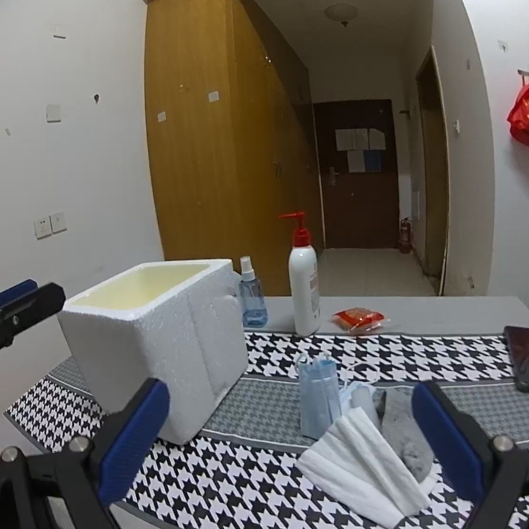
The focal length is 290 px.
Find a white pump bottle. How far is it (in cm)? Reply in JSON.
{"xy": [305, 288], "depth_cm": 45.5}
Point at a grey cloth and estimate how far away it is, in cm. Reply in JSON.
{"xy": [406, 428], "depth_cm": 24.7}
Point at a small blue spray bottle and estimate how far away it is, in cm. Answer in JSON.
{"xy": [252, 297], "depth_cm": 52.9}
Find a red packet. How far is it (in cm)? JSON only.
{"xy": [359, 319], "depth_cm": 47.7}
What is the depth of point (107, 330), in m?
0.237
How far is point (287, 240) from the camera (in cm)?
233.7
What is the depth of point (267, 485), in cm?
23.5
